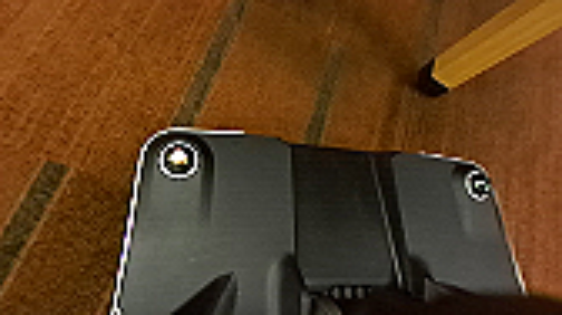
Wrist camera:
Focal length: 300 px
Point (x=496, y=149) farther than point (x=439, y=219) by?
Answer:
Point (x=496, y=149) sits 0.519 metres further back.
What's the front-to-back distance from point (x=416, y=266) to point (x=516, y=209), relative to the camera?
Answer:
Just about 0.530 metres.
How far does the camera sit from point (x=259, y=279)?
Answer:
Its depth is about 0.415 metres.
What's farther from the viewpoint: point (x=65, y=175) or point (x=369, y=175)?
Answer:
Point (x=65, y=175), I'd say.
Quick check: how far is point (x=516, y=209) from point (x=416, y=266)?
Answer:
Looks like 0.780 metres.
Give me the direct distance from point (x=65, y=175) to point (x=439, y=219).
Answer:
About 0.745 metres.
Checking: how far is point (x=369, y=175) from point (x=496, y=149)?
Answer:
I'd say 0.766 metres.
